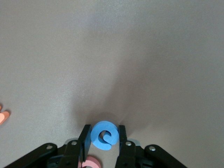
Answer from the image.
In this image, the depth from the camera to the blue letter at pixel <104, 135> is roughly 0.15 metres.
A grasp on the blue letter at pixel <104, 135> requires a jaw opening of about 0.03 metres.
